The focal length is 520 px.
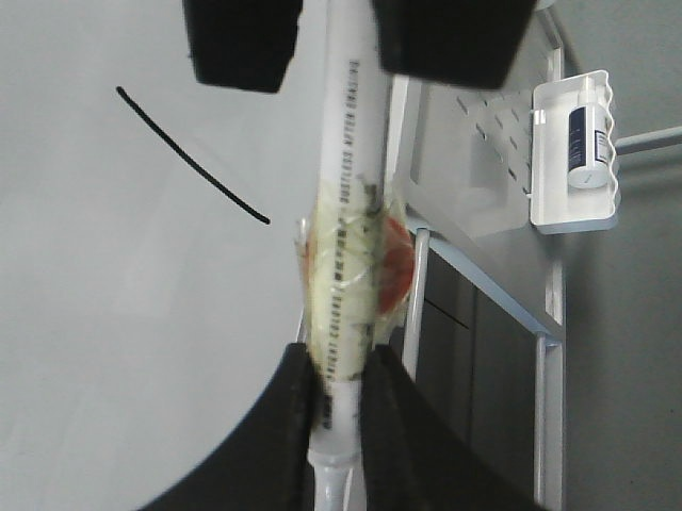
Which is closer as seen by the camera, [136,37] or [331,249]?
[331,249]

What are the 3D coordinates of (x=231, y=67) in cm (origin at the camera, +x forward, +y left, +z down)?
(13.1, 2.7, -4.1)

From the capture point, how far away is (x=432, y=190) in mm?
379

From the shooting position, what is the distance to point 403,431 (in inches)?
3.14

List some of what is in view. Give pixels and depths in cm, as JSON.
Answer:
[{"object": "small bottle", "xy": [584, 133], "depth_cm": 56.6}, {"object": "white wall-mounted holder", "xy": [569, 208], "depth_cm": 56.0}]

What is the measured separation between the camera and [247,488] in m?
0.065

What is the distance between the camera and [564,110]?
0.616 meters

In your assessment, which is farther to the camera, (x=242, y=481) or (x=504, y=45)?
(x=504, y=45)

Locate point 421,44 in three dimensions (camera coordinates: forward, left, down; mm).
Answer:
(92, -14, -33)

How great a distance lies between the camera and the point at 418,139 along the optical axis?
37.3 cm

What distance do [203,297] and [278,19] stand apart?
9.60 inches

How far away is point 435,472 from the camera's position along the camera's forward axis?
0.070 metres

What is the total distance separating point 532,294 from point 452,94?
0.731ft

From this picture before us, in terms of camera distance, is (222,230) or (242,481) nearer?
(242,481)

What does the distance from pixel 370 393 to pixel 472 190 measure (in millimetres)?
372

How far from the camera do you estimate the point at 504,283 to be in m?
0.462

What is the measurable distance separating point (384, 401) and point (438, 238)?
0.297 meters

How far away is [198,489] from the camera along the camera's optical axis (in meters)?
0.066
